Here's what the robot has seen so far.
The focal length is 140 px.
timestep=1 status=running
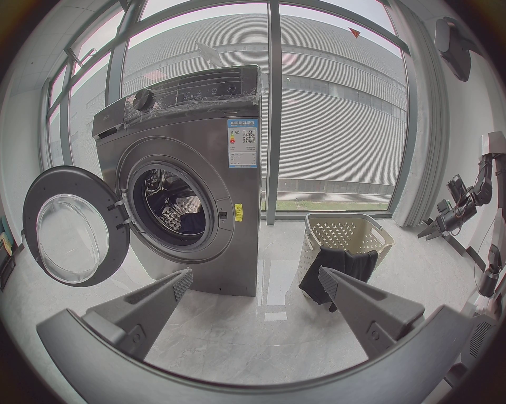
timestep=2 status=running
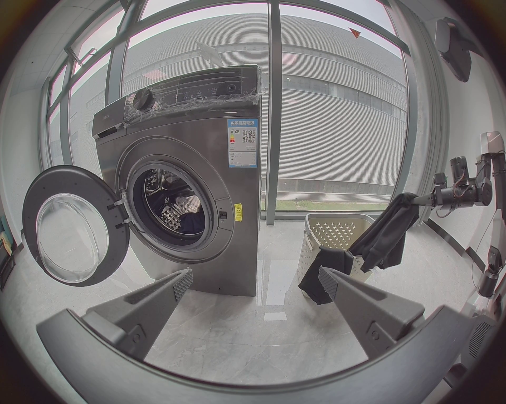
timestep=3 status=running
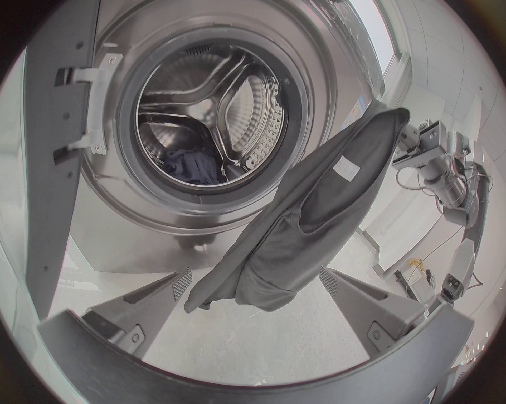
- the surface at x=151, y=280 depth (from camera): 33.5 centimetres
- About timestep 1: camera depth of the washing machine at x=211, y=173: 32.7 centimetres
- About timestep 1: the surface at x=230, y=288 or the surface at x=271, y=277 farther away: The surface at x=271, y=277
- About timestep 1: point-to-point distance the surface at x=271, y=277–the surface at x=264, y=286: 7.4 centimetres
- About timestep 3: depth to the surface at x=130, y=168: 15.4 centimetres
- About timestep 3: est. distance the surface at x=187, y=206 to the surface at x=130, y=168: 12.3 centimetres
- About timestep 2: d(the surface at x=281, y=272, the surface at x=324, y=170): 90.1 centimetres
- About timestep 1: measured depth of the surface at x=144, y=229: 43.7 centimetres
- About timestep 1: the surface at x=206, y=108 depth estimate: 25.3 centimetres
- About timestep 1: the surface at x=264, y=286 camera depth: 63.2 centimetres
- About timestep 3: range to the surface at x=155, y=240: 26.1 centimetres
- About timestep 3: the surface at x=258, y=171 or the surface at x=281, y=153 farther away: The surface at x=258, y=171
